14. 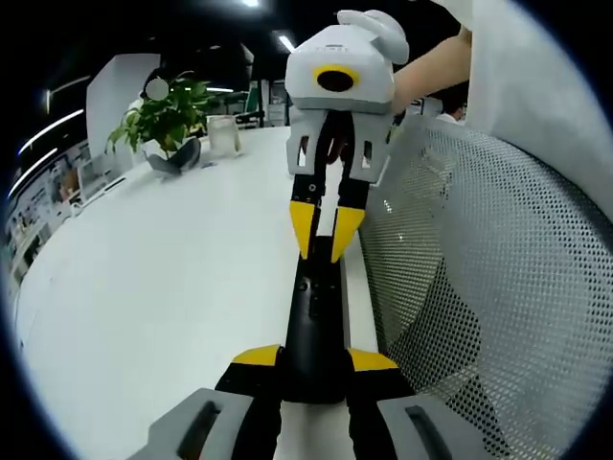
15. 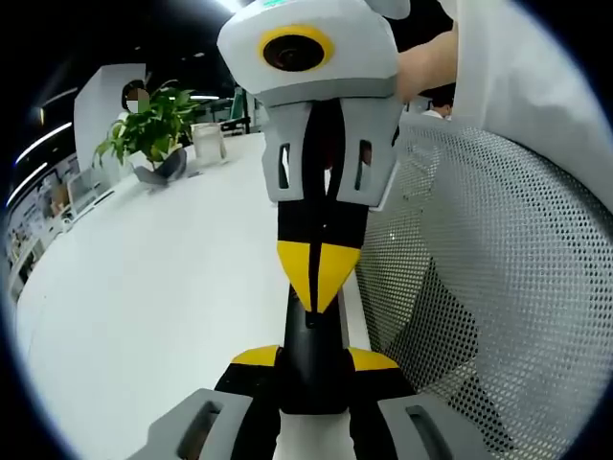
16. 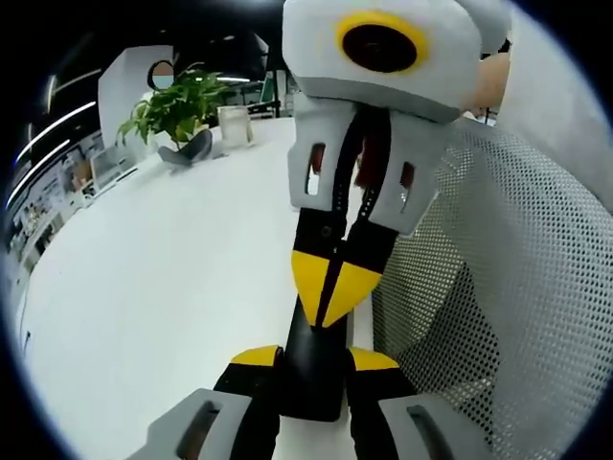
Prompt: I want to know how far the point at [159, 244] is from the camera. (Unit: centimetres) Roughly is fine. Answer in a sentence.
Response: The point at [159, 244] sits about 21cm away.

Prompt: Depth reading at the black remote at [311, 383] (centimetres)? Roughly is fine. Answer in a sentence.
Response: The camera is 9cm from the black remote at [311, 383].

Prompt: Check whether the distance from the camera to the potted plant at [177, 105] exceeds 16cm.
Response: Yes.

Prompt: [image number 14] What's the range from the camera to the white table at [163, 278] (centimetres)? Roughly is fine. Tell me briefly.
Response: Depth: 17cm.

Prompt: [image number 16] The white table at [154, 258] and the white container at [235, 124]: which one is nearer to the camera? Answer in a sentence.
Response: The closer one is the white table.

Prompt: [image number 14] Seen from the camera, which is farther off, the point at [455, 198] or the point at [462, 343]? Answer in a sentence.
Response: The point at [455, 198] is more distant.

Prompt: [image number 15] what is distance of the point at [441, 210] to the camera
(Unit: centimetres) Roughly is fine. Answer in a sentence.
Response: That's 16cm.

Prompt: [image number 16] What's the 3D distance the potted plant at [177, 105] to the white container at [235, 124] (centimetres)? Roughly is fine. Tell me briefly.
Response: Approximately 20cm.

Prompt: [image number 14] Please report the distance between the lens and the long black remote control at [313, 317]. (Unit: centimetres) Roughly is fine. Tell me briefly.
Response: Roughly 13cm.

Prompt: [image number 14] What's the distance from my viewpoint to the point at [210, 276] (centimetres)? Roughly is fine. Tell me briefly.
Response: Close to 18cm.

